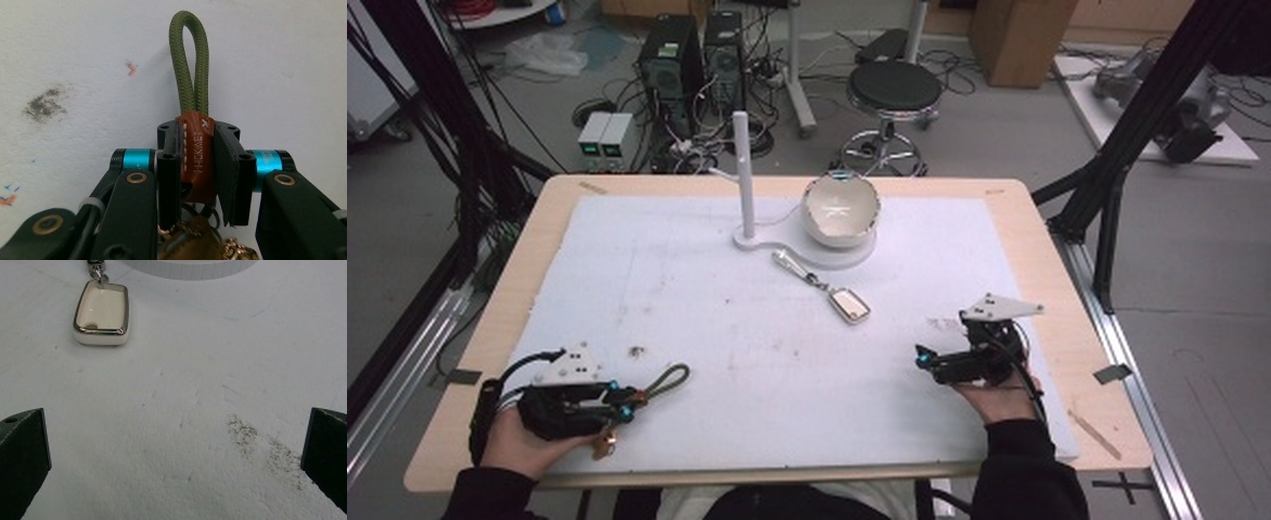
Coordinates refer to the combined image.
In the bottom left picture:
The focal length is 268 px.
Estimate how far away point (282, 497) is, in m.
0.138
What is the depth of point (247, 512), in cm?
13.4
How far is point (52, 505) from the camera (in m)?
0.135
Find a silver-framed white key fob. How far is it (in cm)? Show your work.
Location: (101, 312)
Endpoints: (76, 312), (128, 312)
Span in the image = 128 - 76 = 52 px
Physical span ~ 3.8 cm
Depth = focal length * physical span / span in the image = 268 * 3.8 / 52 = 19.6 cm
